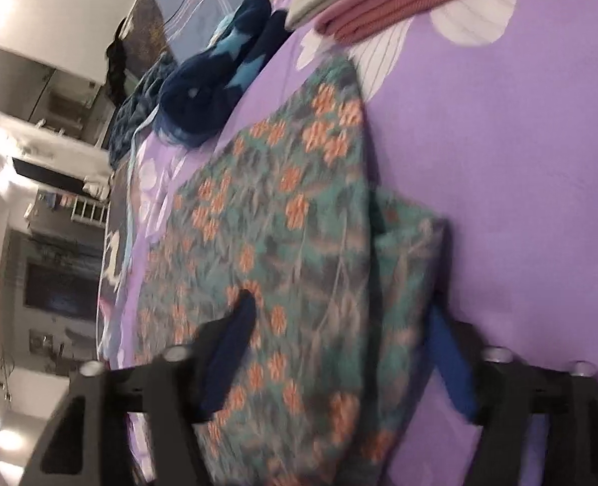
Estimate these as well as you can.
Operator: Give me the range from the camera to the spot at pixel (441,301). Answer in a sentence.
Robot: Looking through the camera, the spot at pixel (441,301) is about 10 centimetres away.
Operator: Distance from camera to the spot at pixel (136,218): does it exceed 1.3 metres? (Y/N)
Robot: N
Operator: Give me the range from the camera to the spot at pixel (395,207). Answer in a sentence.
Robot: The spot at pixel (395,207) lies at roughly 12 centimetres from the camera.
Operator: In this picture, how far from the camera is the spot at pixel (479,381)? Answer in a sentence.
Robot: The distance from the camera to the spot at pixel (479,381) is 7 centimetres.
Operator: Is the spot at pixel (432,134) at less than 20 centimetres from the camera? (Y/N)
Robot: Y
